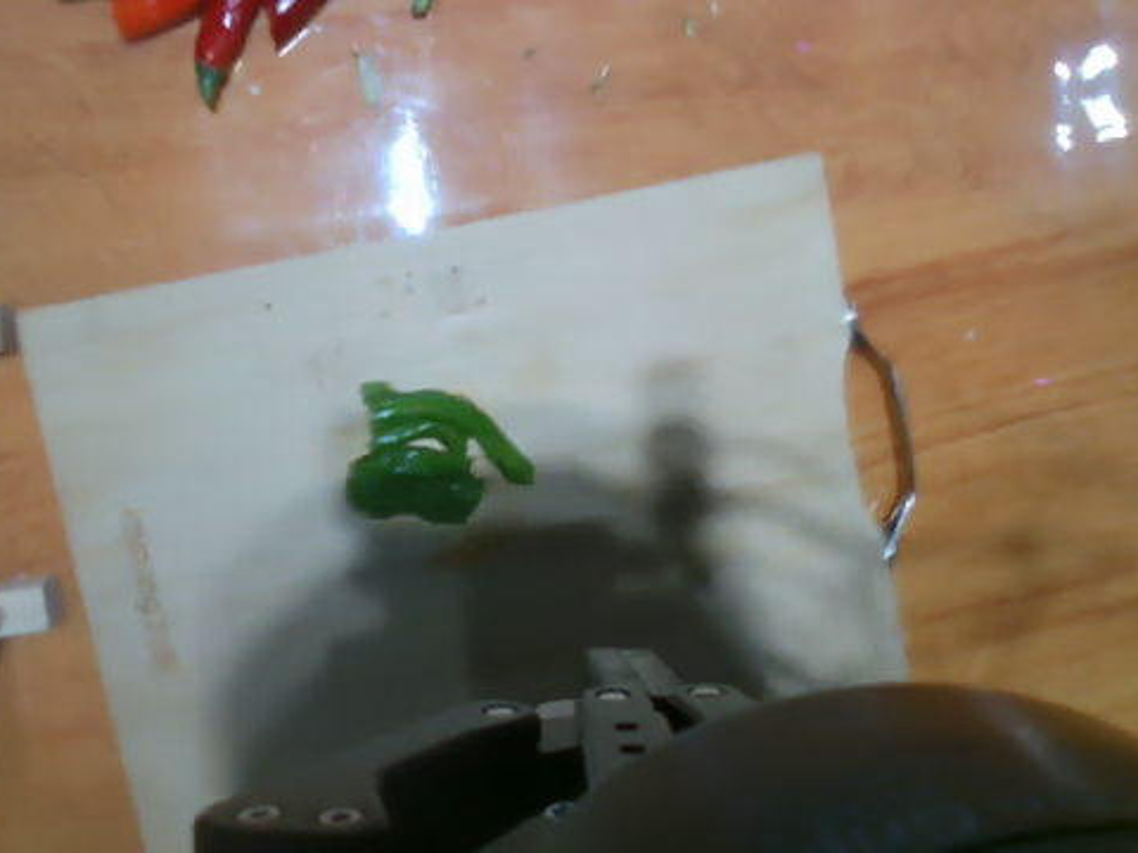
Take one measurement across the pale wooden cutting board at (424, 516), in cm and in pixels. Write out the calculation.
Actual size: about 32.3 cm
Edge pixels: (83, 585), (847, 431)
Size in the image = sqrt((847 - 83)^2 + (585 - 431)^2) = 779 px
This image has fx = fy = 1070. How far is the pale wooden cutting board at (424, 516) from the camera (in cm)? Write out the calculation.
Distance = focal length * actual size / size in the image = 1070 * 32.3 / 779 = 44.4 cm
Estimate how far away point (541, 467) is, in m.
0.45
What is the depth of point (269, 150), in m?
0.44
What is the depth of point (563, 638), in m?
0.45
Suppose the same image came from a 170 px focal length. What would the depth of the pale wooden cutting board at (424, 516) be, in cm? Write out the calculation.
Distance = focal length * actual size / size in the image = 170 * 32.3 / 779 = 7.0 cm
